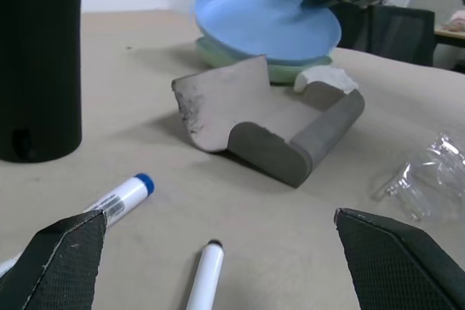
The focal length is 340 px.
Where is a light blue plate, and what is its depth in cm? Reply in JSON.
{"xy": [255, 20], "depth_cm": 42.2}
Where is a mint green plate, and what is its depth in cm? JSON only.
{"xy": [212, 54], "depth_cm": 38.0}
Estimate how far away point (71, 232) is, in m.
0.078
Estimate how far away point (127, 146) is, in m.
0.234
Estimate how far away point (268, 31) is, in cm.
41.4
